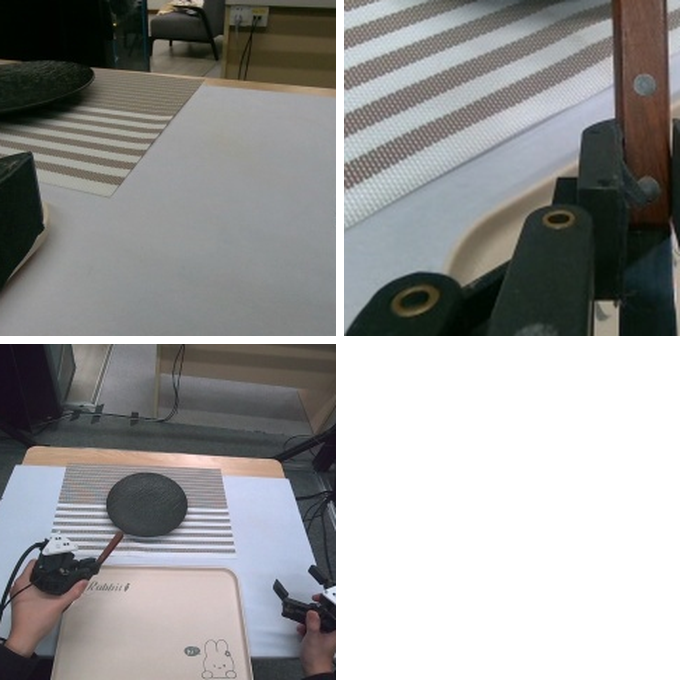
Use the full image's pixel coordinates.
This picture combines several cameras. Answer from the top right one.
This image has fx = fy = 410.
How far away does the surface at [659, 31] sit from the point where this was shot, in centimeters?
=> 10
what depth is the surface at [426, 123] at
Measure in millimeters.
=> 195
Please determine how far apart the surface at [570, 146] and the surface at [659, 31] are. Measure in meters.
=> 0.09
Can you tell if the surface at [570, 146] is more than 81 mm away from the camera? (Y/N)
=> Y
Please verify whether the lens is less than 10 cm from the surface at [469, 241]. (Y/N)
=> N
